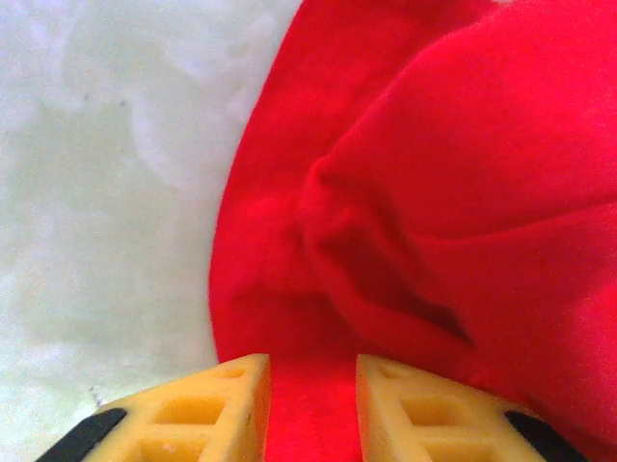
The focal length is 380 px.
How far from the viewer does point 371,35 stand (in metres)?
0.092

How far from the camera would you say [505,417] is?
0.061 meters

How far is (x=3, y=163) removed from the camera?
0.088 meters

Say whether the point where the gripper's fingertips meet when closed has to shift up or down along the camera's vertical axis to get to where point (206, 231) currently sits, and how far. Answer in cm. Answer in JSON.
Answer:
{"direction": "up", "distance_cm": 3.0}

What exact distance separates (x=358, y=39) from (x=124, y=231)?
0.243 feet

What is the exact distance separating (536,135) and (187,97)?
2.96 inches

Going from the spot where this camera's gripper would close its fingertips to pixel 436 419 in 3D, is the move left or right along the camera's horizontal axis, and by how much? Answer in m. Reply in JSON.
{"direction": "right", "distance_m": 0.023}

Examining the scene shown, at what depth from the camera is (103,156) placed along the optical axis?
91 mm

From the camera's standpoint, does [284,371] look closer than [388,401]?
No

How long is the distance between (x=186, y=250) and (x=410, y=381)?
2.38 inches

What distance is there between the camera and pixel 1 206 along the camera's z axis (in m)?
0.089

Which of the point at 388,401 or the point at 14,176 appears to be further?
the point at 14,176

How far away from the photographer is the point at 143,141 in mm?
92

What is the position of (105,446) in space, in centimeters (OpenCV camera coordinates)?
(-2.9, 3.1, 5.4)

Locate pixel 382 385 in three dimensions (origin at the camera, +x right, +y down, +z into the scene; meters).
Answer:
(0.014, 0.030, 0.073)

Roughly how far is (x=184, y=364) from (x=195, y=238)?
0.033 m

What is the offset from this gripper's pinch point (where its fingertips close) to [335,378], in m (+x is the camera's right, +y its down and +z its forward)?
(0.006, 0.008, 0.001)

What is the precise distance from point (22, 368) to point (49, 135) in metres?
0.058

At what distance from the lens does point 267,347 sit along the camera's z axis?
94 millimetres

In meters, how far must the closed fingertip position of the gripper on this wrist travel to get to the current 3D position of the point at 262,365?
0.017

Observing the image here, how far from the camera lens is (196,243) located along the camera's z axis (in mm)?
96

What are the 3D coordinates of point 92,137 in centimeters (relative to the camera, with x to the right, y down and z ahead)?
(-5.2, -2.2, 9.0)

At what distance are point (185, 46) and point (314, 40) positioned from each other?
0.031 meters

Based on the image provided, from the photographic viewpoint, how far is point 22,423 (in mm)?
95
